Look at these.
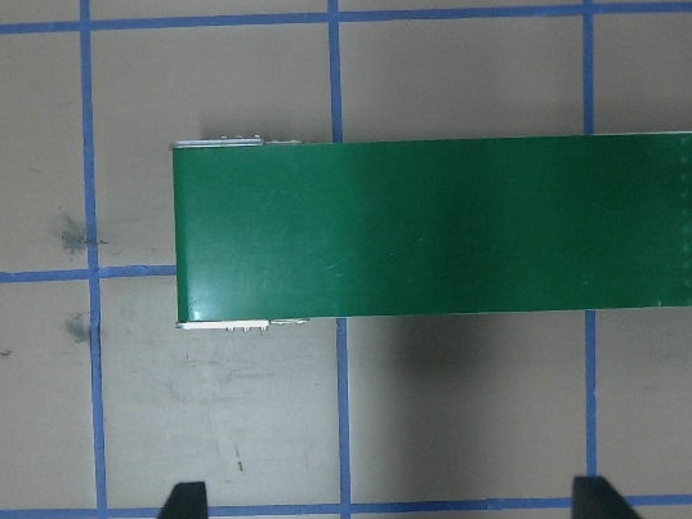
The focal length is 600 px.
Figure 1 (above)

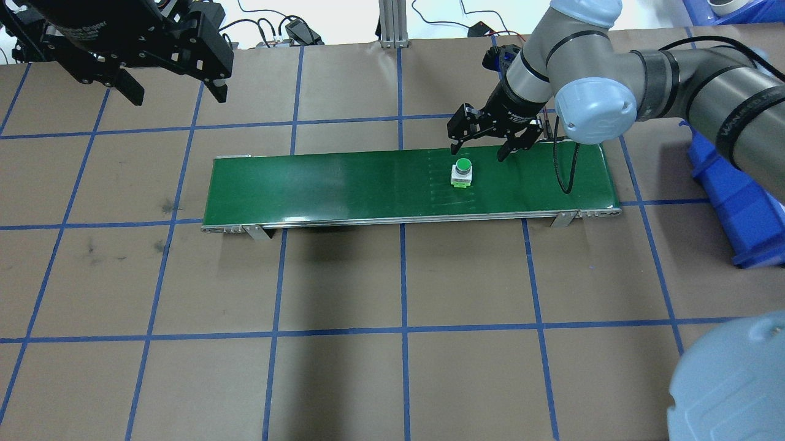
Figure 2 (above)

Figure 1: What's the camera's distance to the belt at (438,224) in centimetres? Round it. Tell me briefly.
Close to 51 cm.

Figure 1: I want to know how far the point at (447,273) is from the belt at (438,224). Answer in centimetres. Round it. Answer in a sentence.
I'd say 4 cm.

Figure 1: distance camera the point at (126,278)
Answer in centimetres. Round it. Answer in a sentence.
I'd estimate 59 cm.

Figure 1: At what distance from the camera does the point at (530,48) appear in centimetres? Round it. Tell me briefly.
About 59 cm.

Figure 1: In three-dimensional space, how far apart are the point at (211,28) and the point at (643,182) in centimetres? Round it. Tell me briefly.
Looks like 42 cm.

